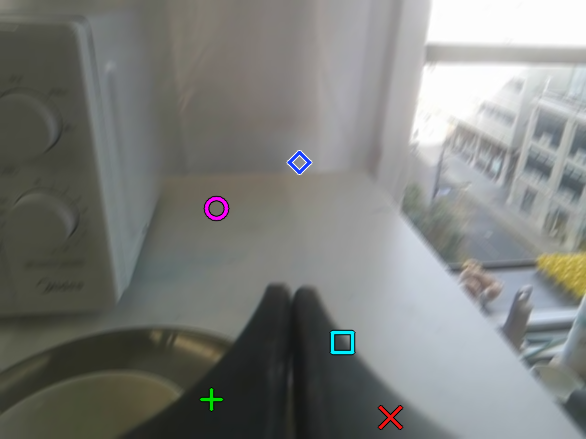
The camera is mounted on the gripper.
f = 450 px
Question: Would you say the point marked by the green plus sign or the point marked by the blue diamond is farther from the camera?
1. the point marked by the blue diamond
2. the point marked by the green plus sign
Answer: 1

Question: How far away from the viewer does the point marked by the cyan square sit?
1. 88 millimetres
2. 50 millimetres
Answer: 1

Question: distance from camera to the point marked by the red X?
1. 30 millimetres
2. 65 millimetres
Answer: 2

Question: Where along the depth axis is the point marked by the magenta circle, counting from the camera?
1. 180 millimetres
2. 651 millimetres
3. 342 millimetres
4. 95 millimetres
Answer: 2

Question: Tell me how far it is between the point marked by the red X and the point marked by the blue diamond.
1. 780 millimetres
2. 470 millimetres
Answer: 1

